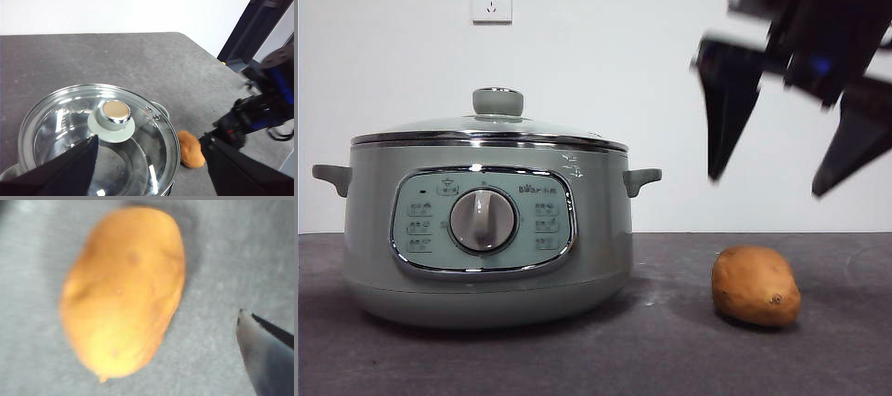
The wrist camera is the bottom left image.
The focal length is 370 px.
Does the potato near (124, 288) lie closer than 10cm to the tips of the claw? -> yes
